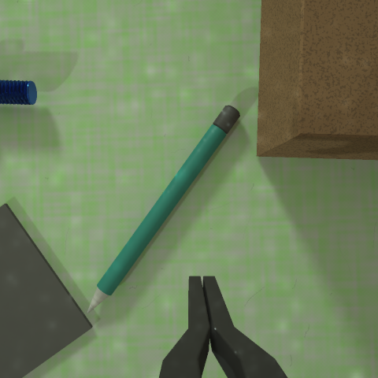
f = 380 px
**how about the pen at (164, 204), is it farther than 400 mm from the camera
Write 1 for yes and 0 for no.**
0

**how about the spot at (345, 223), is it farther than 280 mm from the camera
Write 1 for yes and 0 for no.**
0

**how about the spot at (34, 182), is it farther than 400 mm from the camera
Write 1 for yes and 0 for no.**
0

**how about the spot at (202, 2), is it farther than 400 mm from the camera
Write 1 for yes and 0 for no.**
0

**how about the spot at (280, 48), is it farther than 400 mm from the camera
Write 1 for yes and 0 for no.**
0

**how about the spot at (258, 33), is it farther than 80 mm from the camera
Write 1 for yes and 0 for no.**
1

